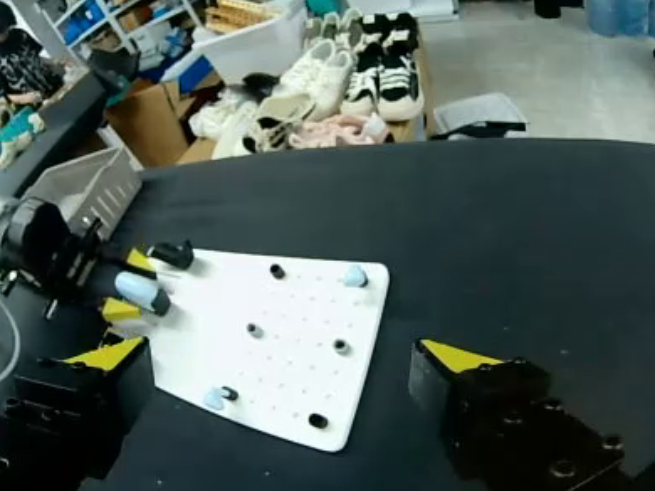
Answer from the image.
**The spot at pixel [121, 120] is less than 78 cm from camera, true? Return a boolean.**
False

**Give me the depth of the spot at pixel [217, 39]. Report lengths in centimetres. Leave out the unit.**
106.7

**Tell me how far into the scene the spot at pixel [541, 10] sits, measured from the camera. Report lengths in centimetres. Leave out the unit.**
186.5

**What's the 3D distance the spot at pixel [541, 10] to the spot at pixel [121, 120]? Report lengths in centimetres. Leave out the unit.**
294.8

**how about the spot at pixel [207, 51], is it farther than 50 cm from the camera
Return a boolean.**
True

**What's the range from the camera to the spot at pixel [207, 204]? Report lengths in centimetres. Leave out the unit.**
44.7

